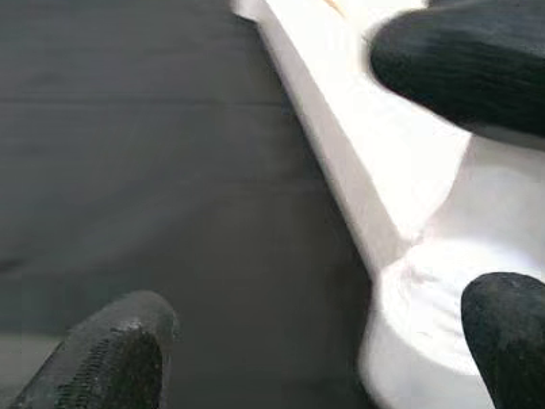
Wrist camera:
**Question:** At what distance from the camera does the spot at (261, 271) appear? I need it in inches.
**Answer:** That's 10 inches.

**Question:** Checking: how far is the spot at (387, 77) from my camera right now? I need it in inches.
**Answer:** I'd say 4 inches.

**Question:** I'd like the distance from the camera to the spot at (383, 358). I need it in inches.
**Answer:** Around 7 inches.

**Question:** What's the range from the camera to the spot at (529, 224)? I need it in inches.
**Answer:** About 5 inches.

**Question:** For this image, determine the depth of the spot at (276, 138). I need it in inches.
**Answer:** 13 inches, roughly.

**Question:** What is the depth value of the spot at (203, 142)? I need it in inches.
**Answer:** It's 13 inches away.

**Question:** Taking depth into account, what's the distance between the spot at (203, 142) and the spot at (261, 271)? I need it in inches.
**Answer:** Around 4 inches, point to point.

